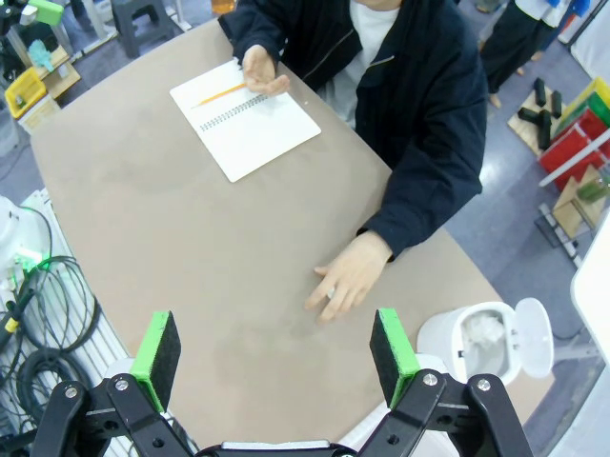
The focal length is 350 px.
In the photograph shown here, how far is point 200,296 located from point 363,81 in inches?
20.89

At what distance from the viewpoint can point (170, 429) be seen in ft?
0.245

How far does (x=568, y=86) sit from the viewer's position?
2160 millimetres

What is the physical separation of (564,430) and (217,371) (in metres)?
1.946

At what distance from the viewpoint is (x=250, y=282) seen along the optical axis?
22.73 inches

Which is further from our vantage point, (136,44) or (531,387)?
(136,44)

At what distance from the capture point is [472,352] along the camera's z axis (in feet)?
1.700

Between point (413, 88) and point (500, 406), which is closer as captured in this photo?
point (500, 406)

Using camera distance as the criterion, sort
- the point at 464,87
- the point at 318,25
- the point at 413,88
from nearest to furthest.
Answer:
the point at 464,87 < the point at 413,88 < the point at 318,25

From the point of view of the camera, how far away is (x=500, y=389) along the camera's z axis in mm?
85

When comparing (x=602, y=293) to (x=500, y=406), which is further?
(x=602, y=293)

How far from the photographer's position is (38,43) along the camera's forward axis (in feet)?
4.225

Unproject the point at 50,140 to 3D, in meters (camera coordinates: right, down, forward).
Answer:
(-0.586, -0.223, 0.625)

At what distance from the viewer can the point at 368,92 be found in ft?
2.296

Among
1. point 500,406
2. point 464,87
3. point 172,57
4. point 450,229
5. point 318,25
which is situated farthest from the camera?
point 450,229

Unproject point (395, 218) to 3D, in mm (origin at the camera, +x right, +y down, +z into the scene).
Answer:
(140, -29, 530)

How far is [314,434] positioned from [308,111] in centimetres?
61.4

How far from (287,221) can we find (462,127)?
357mm

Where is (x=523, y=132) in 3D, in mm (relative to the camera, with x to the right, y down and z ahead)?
(1408, -673, 1863)

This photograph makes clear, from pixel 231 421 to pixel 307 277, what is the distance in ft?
0.907

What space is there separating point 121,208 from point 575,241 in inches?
88.77

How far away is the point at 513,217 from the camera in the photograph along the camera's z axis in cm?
169.6

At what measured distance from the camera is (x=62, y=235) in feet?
2.288
